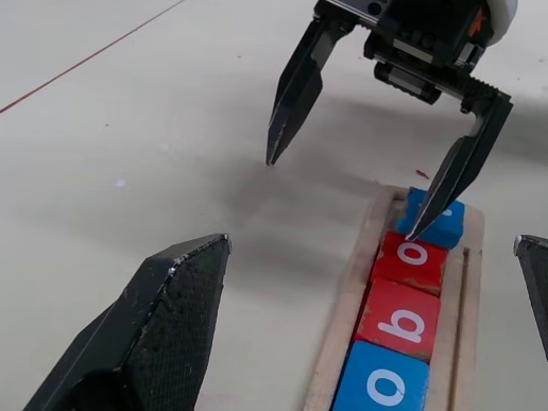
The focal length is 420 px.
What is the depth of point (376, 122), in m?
0.277
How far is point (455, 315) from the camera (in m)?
0.175
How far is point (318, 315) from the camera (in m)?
0.178
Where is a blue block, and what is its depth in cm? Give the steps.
Location: (383, 382)
Edge pixels: (343, 377), (422, 403)
Span in the image = √((422 - 343)² + (403 - 377)²) = 83 px
True span ≈ 2.9 cm
Distance = focal length × true span / span in the image = 420 × 2.9 / 83 = 14.7 cm
